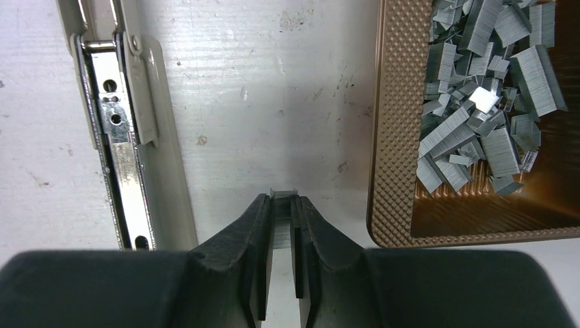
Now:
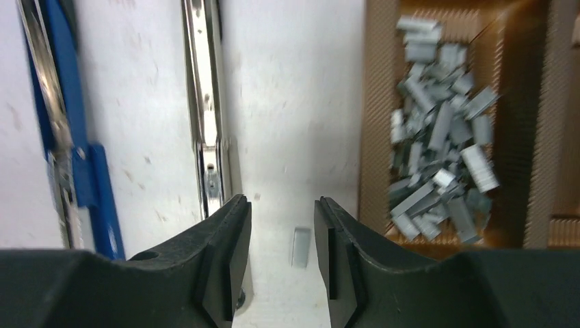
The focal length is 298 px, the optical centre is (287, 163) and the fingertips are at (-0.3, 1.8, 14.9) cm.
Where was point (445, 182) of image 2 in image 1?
[486, 106]
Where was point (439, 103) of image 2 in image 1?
out of view
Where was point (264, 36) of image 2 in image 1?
out of view
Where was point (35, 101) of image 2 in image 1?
out of view
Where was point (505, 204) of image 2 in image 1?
[560, 137]
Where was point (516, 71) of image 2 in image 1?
out of view
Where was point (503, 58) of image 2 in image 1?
out of view
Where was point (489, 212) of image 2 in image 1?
[536, 150]
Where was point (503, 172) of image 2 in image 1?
[567, 88]
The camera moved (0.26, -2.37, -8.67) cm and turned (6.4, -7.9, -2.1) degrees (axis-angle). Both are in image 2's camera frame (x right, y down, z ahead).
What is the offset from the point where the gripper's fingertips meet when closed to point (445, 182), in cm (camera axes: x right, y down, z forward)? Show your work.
Same point in image 1: (486, 106)
Lens distortion: small
Without the rotation = (486, 106) rotated by (-6.4, 7.9, 2.1) degrees = (550, 144)
Shift in x = 550 - 445 = 105 px
Pixels from centre = 550 - 287 = 263 px
Depth = (focal length · move right - pixels from centre · move ahead) / shift = (298 · 0.26 - 263 · (-8.67)) / 105 = (77.48 - (-2280.21)) / 105 = 2357.69 / 105 = 22.5 cm
Right of the camera = (x - centre x) · depth / focal length = (445 - 287) · 22.5 / 298 = 11.9 cm
Down from the camera = (y - centre y) · depth / focal length = (182 - 163) · 22.5 / 298 = 1.4 cm
From the fingertips = (right, down, depth) - fingertips = (11.9, 1.4, 22.5) - (-0.3, 1.8, 14.9) = (12.2, -0.4, 7.6) cm
Would the fingertips close on that exact spot? no
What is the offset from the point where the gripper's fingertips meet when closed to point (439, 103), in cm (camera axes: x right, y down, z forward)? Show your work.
Same point in image 1: out of view, so can't triangulate
Depth by eye ≈ 22.4 cm
Right of the camera = (x - centre x) · depth / focal length = (439 - 287) · 22.4 / 298 = 11.4 cm
Down from the camera = (y - centre y) · depth / focal length = (103 - 163) · 22.4 / 298 = -4.5 cm
From the fingertips = (right, down, depth) - fingertips = (11.4, -4.5, 22.4) - (-0.3, 1.8, 14.9) = (11.7, -6.3, 7.5) cm
Would the fingertips close on that exact spot? no
